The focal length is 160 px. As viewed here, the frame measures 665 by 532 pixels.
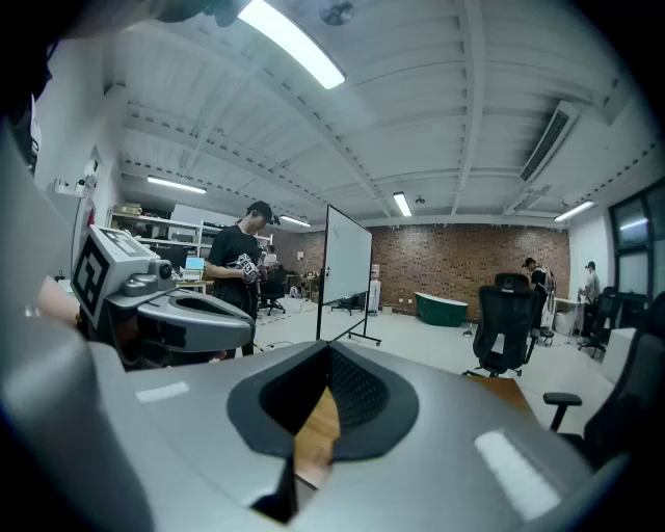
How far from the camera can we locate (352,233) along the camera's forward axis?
70.21 inches

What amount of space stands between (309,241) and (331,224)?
12.735 ft

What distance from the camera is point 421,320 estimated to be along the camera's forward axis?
3.47 metres

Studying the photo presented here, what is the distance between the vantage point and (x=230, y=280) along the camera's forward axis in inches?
42.38

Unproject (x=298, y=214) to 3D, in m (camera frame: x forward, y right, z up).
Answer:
(5.031, -1.115, 1.628)

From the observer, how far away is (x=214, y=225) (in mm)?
3782

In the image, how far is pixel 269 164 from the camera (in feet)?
8.12

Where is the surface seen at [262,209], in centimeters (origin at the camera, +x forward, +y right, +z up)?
(121.2, -58.4, 45.3)

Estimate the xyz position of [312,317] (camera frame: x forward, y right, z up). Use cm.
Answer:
(338.0, -44.6, -120.9)

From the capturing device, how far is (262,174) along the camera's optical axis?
8.441 ft

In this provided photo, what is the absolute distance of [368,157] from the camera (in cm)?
223.2

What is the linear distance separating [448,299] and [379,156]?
3674 millimetres

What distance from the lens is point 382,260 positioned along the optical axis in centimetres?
439.6

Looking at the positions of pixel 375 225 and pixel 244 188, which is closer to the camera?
pixel 244 188

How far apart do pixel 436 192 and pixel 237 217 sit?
18.177 feet

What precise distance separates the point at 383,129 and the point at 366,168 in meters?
0.95

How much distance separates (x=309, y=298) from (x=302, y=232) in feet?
7.49

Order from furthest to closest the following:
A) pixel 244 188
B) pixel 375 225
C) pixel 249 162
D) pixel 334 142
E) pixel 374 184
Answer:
1. pixel 375 225
2. pixel 244 188
3. pixel 374 184
4. pixel 249 162
5. pixel 334 142

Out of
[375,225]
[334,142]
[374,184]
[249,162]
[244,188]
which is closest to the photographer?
[334,142]

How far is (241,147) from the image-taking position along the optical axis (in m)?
1.93

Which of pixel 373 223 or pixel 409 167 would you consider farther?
pixel 373 223

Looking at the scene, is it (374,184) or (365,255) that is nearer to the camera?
(365,255)

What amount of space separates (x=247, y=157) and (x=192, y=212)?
292.3cm
